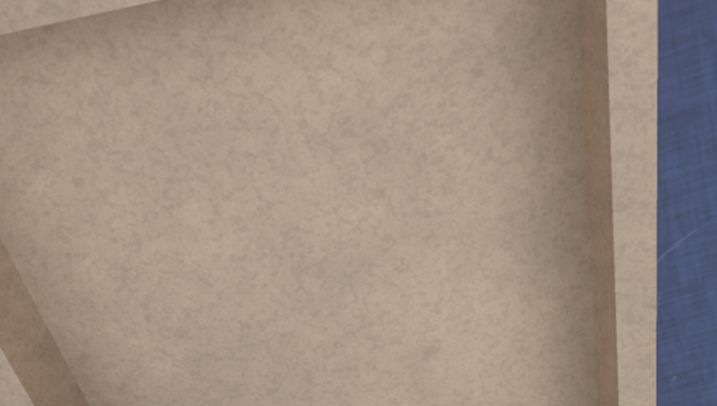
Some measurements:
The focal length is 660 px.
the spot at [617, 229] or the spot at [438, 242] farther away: the spot at [438, 242]
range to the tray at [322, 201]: 13.9cm
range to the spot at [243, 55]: 12.4cm
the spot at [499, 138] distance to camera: 13.2cm
